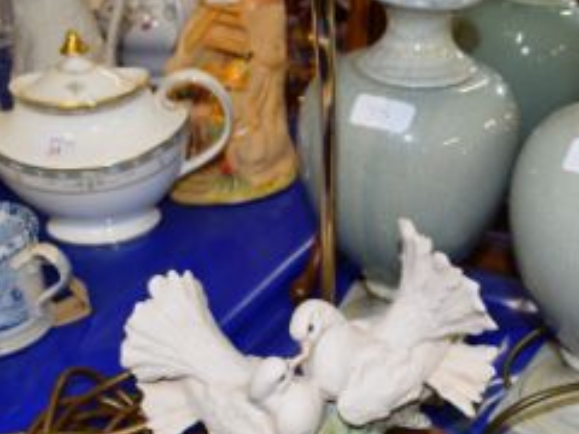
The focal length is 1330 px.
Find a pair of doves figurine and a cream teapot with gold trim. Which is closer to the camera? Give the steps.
Pair of doves figurine: pixel (319, 365), depth ~ 84.8 cm
Cream teapot with gold trim: pixel (90, 143), depth ~ 110.6 cm
Depths: 84.8 < 110.6
Answer: pair of doves figurine
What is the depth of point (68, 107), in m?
1.09
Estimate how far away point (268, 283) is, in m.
1.16
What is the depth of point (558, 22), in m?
1.14
